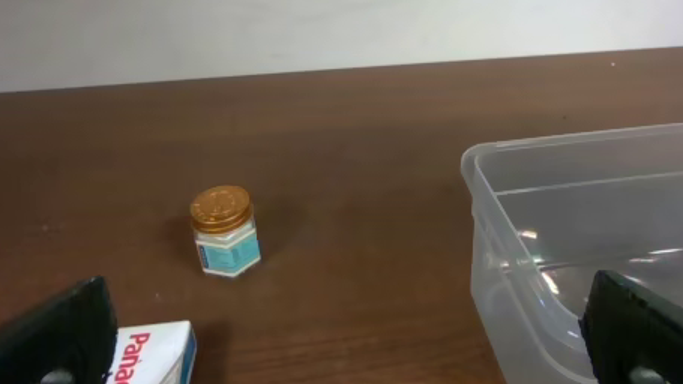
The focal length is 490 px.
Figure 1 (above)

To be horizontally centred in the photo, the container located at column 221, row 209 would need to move right.
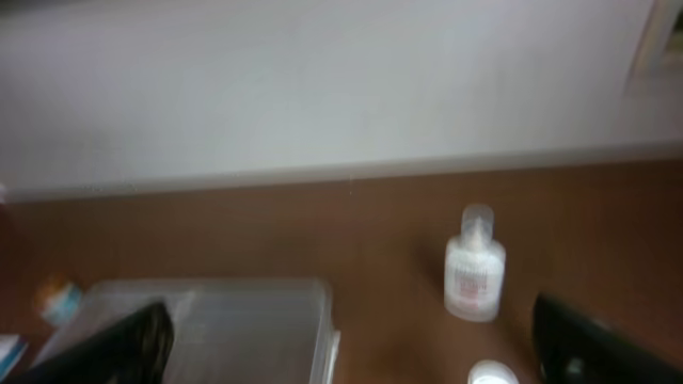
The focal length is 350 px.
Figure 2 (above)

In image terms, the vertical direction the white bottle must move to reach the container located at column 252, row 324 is down.
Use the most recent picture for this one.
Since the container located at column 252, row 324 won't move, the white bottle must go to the left in the image to meet it.
